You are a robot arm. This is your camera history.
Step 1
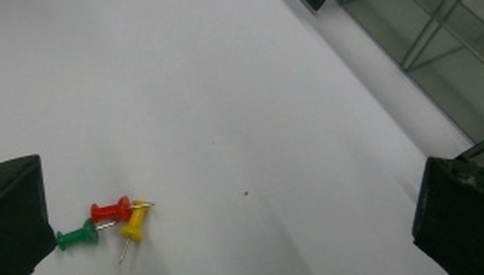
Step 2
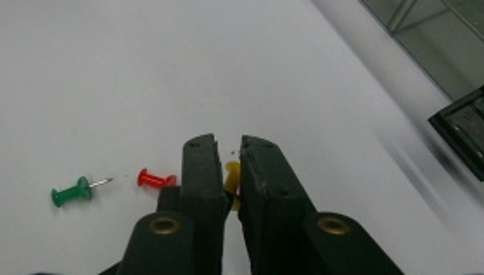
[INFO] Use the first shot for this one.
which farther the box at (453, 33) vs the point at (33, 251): The box at (453, 33).
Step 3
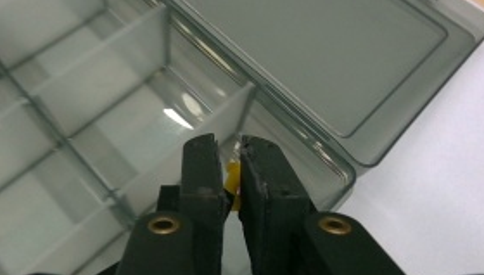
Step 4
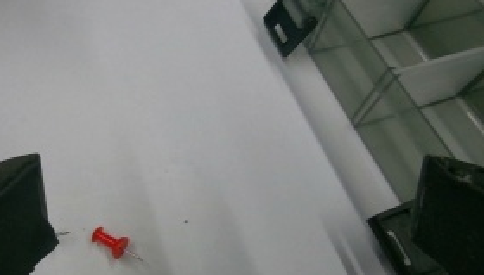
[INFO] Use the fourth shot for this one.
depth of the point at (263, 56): 205 mm.
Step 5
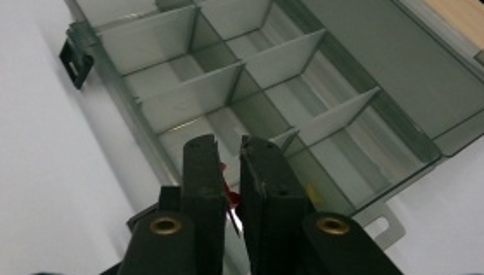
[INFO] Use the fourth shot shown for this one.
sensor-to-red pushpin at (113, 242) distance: 143 mm.
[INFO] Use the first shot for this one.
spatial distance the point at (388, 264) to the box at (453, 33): 86 mm.
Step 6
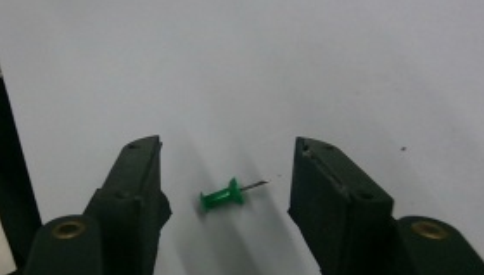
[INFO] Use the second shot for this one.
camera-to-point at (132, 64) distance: 162 mm.
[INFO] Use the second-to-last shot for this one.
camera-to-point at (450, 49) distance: 310 mm.
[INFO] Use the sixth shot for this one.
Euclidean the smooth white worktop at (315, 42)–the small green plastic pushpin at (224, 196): 70 mm.
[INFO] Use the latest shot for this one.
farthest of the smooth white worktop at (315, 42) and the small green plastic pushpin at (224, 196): The smooth white worktop.
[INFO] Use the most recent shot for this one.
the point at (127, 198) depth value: 69 mm.
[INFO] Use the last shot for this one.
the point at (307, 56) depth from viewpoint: 147 mm.
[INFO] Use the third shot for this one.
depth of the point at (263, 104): 141 mm.
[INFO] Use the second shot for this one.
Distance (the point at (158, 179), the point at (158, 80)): 46 mm.
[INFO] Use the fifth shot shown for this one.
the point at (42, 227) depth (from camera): 175 mm.
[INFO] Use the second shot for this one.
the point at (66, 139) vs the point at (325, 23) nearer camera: The point at (66, 139).
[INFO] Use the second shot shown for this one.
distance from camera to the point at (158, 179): 138 mm.
